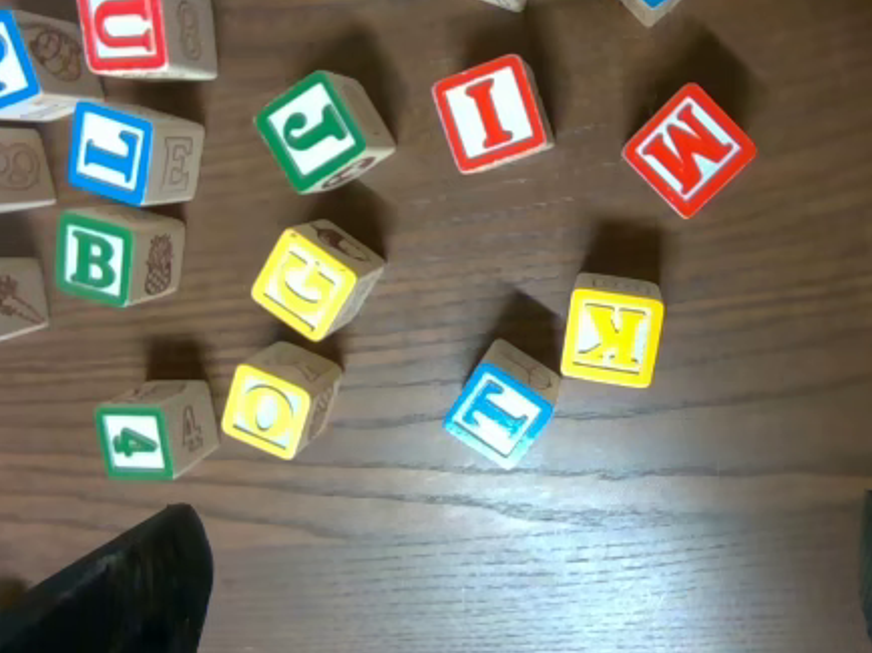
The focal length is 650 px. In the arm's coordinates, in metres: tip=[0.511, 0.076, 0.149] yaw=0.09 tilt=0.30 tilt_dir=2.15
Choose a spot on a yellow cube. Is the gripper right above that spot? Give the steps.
Yellow cube: at (617, 308)
Where the gripper would land: (575, 347)
Error right in the picture ≈ 0.013 m
Error up in the picture ≈ 0.014 m
Picture right, in the arm's axes = (cos(yaw), sin(yaw)) = (cos(0.09), sin(0.09)) = (0.996, 0.090)
Picture up, in the arm's axes = (-sin(yaw), cos(yaw)) = (-0.090, 0.996)
Move = error right * picture right + error up * picture up = 0.013 * (0.996, 0.090) + 0.014 * (-0.090, 0.996) = (0.012, 0.015) m
Target = tip + move = (0.511, 0.076) + (0.012, 0.015) = (0.523, 0.091) m
Distance to move = sqrt(0.012^2 + 0.015^2) = 0.019 m
Lined up (within 0.02 m)? 0.019 < 0.02, so yes
